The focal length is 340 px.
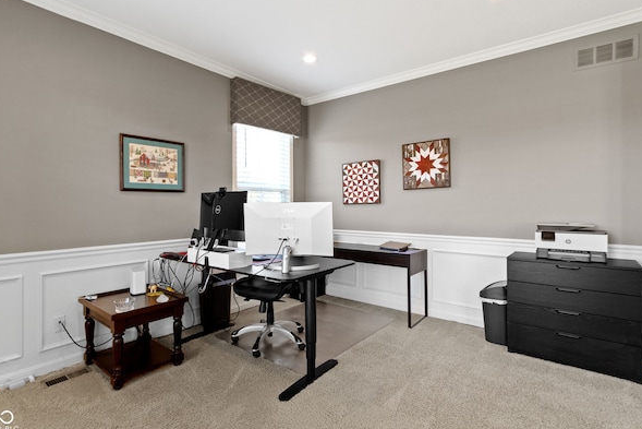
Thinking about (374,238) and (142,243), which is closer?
(142,243)

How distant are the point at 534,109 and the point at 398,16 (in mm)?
1545

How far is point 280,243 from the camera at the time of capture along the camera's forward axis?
2.47 meters

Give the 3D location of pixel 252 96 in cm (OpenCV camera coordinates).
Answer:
(-80, -138, 391)

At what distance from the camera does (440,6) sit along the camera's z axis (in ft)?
8.43

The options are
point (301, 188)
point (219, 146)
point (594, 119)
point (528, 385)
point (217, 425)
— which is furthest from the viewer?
point (301, 188)

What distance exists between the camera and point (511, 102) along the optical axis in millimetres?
3237

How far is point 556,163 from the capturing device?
304cm

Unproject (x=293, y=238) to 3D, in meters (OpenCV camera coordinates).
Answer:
(-0.20, 0.17, 2.46)

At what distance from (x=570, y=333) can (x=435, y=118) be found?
7.62 feet

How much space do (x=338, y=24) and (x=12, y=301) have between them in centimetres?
324

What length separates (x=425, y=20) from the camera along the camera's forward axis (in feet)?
9.04

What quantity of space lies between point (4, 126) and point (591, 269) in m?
4.32

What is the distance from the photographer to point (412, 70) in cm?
375

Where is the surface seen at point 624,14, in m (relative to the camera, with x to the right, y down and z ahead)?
(2.41, -1.59, 2.68)

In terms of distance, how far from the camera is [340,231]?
4.47m

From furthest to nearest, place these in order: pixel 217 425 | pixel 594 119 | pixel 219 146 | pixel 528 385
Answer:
pixel 219 146 → pixel 594 119 → pixel 528 385 → pixel 217 425

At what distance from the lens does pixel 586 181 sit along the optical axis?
291 centimetres

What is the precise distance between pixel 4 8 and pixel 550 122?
4.39 metres

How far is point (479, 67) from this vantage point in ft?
11.1

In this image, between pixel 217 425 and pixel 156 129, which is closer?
pixel 217 425

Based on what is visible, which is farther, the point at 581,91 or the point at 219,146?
the point at 219,146

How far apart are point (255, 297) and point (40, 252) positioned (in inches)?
63.3
